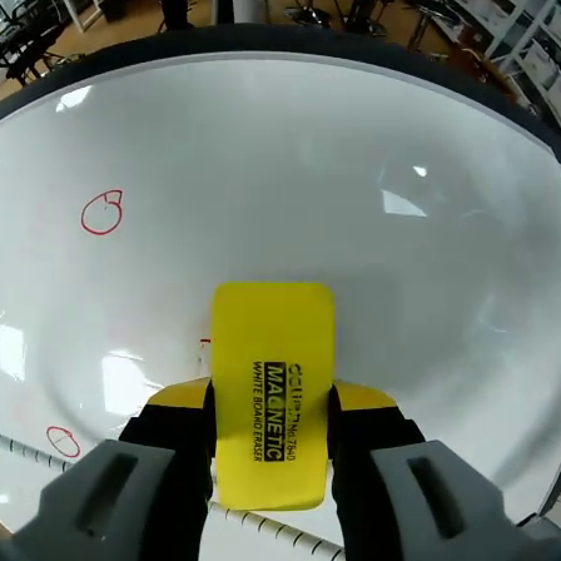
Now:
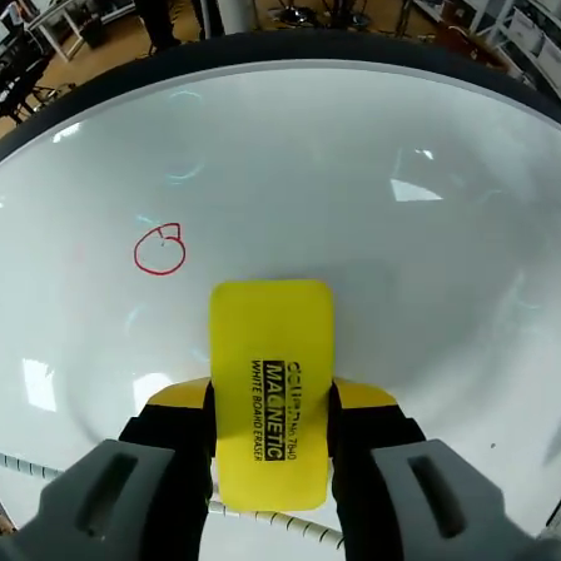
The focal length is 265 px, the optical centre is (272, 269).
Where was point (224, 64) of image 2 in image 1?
[226, 50]
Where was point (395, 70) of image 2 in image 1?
[395, 77]
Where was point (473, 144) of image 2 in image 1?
[463, 160]
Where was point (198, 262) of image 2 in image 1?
[158, 233]
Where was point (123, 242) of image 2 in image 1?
[97, 206]
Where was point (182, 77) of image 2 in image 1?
[184, 58]
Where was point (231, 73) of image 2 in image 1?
[229, 59]
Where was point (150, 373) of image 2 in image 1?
[99, 333]
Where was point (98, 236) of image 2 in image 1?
[77, 197]
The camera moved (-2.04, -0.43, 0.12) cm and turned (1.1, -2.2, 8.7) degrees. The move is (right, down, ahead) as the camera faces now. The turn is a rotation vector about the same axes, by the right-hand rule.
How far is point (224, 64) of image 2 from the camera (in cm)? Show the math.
Match in image 1: (226, 50)
Lens distortion: too large to triangulate
Depth ~ 16.9 cm
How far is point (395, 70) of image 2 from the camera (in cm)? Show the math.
Match in image 1: (395, 77)
Lens distortion: too large to triangulate
Depth ~ 15.9 cm
